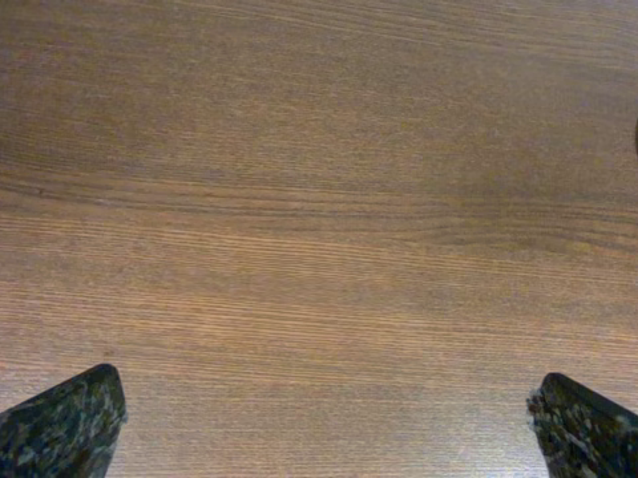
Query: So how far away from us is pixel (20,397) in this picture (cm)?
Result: around 26.8 cm
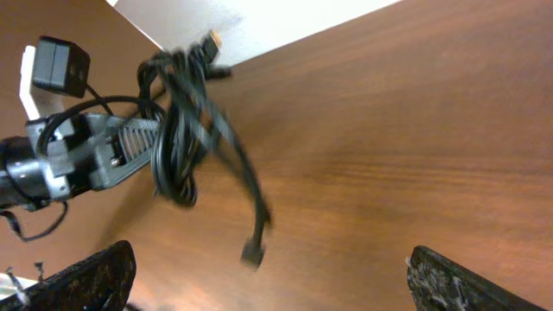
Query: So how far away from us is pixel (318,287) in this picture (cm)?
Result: around 35.7 cm
